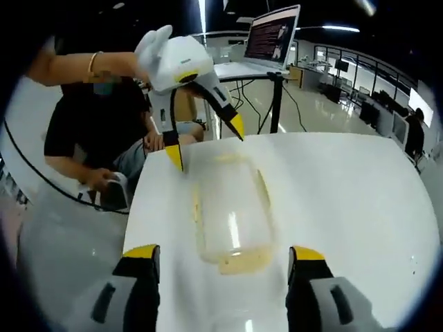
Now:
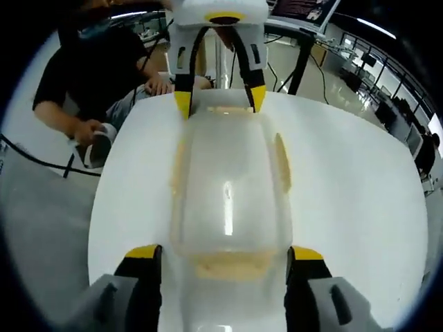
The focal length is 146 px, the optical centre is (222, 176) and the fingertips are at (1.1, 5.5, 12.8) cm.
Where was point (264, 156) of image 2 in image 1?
[251, 187]
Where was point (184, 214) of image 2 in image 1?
[205, 235]
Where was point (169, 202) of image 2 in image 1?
[194, 231]
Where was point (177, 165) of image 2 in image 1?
[194, 205]
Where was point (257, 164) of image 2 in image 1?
[247, 193]
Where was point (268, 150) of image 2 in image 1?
[254, 184]
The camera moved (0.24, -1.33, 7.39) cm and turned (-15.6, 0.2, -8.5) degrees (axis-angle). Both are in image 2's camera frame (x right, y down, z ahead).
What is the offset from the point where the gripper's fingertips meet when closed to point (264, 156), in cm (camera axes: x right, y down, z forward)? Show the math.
Match in image 1: (251, 187)
Lens distortion: small
Corrected for the turn = (251, 187) rotated by (15.6, -0.2, 8.5) degrees = (252, 151)
Parallax in x = 252 - 264 = -12 px
Pixels from centre = 252 - 222 = 30 px
Depth = (focal length * move right - pixels from centre * move ahead) / parallax = (146 * 0.24 - 30 * 7.39) / (-12) = (35.04 - 221.7) / (-12) = -186.66 / (-12) = 15.6 cm
Right of the camera ~ 4.7 cm
Down from the camera ~ -2.3 cm
From the fingertips = (right, down, depth) - fingertips = (4.7, -2.3, 15.6) - (1.1, 5.5, 12.8) = (3.6, -7.8, 2.8) cm
Between the fingers? no
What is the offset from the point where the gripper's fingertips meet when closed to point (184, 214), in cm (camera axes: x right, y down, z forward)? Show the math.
Match in image 1: (205, 235)
Lens distortion: too large to triangulate
Estimated depth ~ 13.4 cm
Right of the camera ~ -3.7 cm
Down from the camera ~ 3.6 cm
From the fingertips = (right, down, depth) - fingertips = (-3.7, 3.6, 13.4) - (1.1, 5.5, 12.8) = (-4.8, -1.9, 0.6) cm
Between the fingers? no
